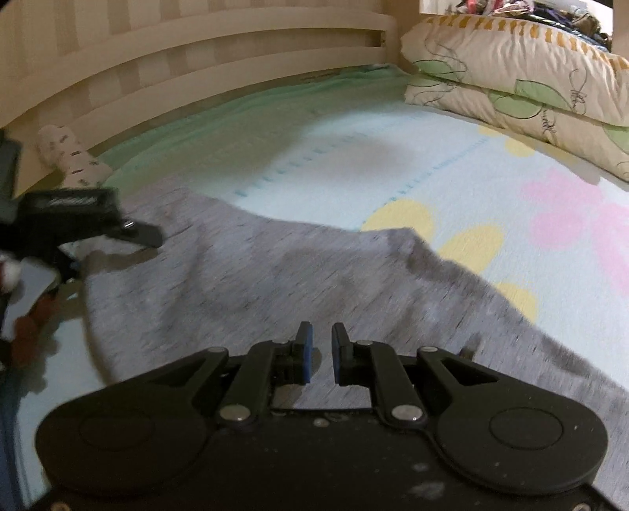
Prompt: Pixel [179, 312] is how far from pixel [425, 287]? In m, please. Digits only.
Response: 0.196

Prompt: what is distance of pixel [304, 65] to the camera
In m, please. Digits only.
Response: 0.706

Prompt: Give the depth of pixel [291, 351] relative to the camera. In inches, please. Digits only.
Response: 4.0

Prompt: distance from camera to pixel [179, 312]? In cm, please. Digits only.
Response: 21.6

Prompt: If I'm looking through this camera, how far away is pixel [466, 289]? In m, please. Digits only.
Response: 0.210

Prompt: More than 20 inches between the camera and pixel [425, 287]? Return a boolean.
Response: false

